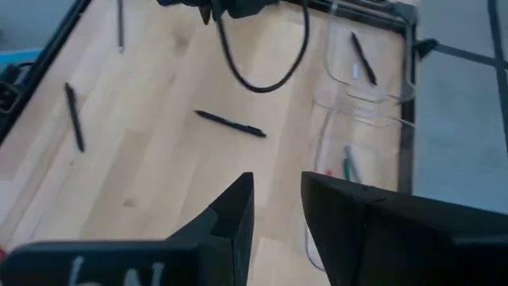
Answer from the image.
### How far must I push the gripper forward so the fingertips line up with the dark pen at column 246, row 128? A rough figure will do.
38 centimetres.

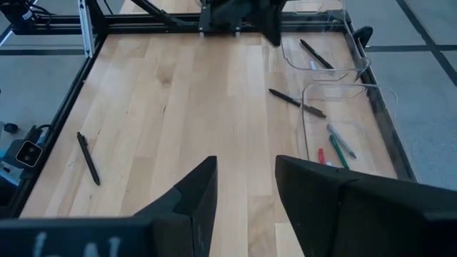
### How far must I push the gripper forward so the fingertips line up with the green pencil at column 332, row 138? A rough figure will do.
36 centimetres.

